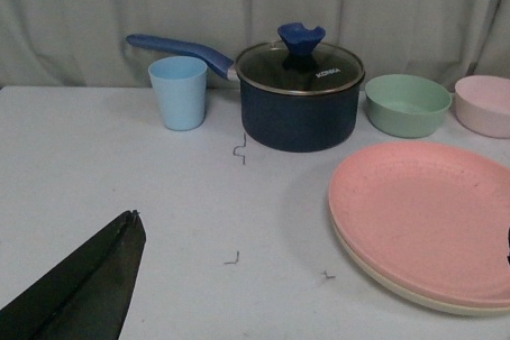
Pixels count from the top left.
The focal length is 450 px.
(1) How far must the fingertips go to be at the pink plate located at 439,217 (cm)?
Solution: The distance separating the pink plate located at 439,217 from the fingertips is 40.3 centimeters.
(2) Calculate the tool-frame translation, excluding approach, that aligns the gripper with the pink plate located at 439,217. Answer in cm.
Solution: The sideways and vertical offset from the gripper's axis to the pink plate located at 439,217 is 16.1 centimeters to the right and 24.8 centimeters down.
